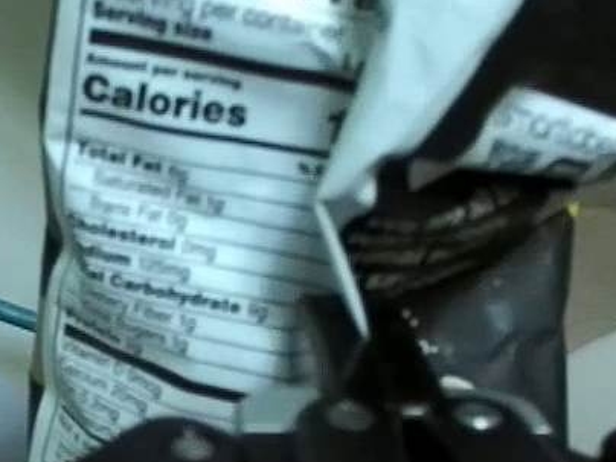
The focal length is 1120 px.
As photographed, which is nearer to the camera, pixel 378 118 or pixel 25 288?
pixel 378 118

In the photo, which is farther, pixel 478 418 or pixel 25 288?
pixel 25 288

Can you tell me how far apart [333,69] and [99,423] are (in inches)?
2.65

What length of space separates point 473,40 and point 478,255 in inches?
1.36

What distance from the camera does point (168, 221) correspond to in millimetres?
160

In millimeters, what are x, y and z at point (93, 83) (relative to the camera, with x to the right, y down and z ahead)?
(-30, -20, 152)

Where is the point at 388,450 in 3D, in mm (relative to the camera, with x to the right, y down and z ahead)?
(8, 24, 123)

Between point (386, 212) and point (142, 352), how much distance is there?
0.044 meters

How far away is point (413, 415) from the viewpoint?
13.5 centimetres

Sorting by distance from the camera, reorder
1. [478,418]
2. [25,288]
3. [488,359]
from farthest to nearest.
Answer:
[25,288], [488,359], [478,418]

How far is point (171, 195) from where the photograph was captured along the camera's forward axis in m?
0.159

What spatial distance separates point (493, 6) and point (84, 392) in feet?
0.277

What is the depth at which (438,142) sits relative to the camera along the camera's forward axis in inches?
5.74

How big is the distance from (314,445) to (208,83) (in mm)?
55

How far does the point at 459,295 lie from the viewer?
16.5cm

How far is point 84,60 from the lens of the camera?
15.1 cm

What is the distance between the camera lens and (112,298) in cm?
16.5

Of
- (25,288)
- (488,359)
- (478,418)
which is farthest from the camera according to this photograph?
(25,288)

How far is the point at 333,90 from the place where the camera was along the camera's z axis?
154mm

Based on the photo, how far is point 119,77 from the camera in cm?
15.2

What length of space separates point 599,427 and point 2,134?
281mm

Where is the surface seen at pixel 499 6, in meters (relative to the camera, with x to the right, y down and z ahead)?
(0.022, -0.027, 0.140)
